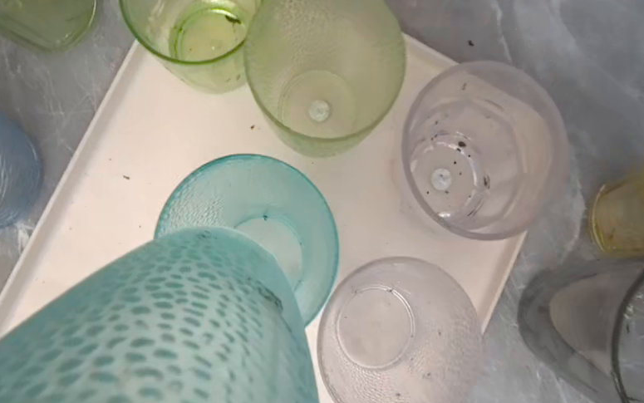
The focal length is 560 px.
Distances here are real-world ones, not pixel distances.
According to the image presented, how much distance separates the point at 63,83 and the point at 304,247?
0.718 feet

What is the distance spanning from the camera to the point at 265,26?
0.269 metres

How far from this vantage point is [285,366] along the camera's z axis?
0.360ft

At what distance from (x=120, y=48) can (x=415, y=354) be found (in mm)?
260

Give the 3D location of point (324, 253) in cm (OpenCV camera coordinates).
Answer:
(0.1, 2.2, 24.0)

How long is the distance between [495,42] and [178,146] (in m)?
0.220

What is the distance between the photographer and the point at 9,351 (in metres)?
0.088

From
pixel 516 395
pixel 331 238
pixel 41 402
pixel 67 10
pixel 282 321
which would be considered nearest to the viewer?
pixel 41 402

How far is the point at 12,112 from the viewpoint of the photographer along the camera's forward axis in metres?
0.363

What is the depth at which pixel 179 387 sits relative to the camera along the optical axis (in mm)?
82

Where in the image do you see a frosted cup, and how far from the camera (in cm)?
(401, 343), 25.8 cm

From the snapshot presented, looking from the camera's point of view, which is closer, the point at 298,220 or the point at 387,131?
the point at 298,220

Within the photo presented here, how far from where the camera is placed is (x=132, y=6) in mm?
299

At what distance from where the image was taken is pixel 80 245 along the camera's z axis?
350 mm

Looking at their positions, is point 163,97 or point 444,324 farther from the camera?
point 163,97

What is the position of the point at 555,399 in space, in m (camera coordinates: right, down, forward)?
(0.152, 0.121, 0.353)

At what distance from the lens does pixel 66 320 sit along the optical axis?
0.097 metres

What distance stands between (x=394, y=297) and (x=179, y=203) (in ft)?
0.342
